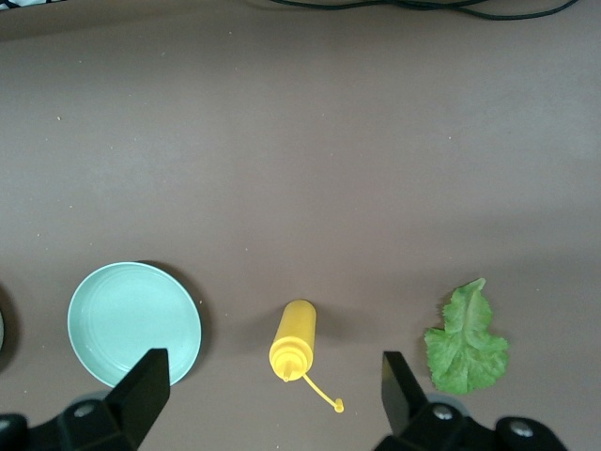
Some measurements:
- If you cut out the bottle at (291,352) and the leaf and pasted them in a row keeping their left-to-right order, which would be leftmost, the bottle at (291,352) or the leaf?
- the bottle
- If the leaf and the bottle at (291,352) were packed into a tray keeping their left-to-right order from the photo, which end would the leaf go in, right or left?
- right
